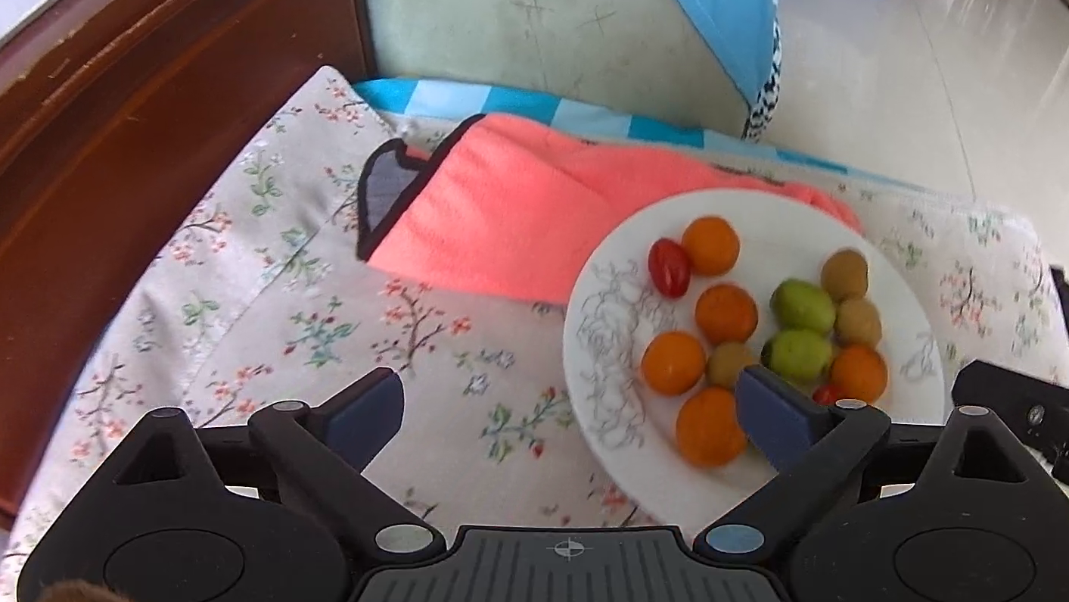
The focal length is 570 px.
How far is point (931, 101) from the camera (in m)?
1.06
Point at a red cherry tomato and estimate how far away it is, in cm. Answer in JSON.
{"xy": [669, 263], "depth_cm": 27.9}
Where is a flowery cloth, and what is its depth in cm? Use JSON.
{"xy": [257, 307], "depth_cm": 28.6}
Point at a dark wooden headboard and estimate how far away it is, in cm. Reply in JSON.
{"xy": [106, 119], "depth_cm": 20.9}
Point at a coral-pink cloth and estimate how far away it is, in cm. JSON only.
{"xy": [522, 201], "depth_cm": 30.7}
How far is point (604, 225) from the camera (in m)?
0.30
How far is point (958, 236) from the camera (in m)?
0.34
